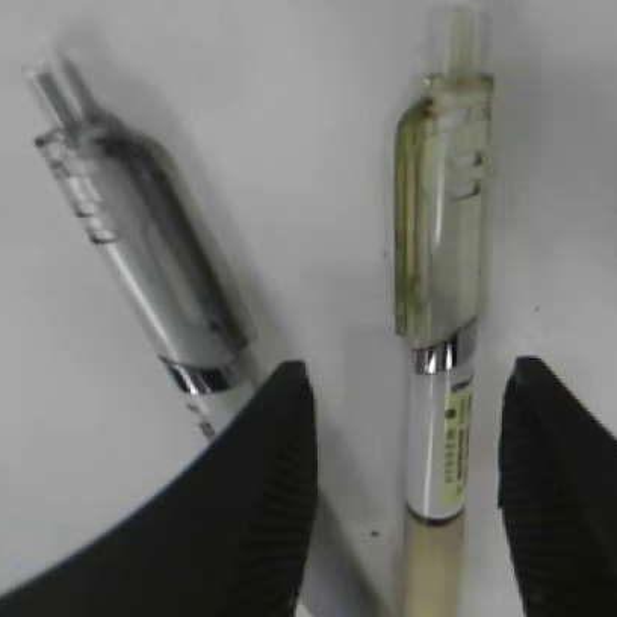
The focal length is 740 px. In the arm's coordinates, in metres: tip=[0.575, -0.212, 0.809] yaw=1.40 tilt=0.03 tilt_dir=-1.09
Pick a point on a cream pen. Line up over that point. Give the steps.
Cream pen: at (439, 347)
Going straight down, the gripper lands at: (404, 337)
Error right in the image ≈ 0.006 m
Error up in the image ≈ -0.001 m
Image right, in the arm's axes = (cos(yaw), sin(yaw)) = (cos(1.40), sin(1.40)) = (0.170, 0.985)
Image up, in the arm's axes = (-sin(yaw), cos(yaw)) = (-0.985, 0.170)
Move = error right × image right + error up × image up = 0.006 × (0.170, 0.985) + (-0.001) × (-0.985, 0.170) = (0.002, 0.006) m
Goal = tip + move = (0.575, -0.212) + (0.002, 0.006) = (0.577, -0.206) m
Length of the move = √(0.002² + 0.006²) = 0.006 m
Lined up to begin with (within 0.02 m)? 0.006 < 0.02, so yes
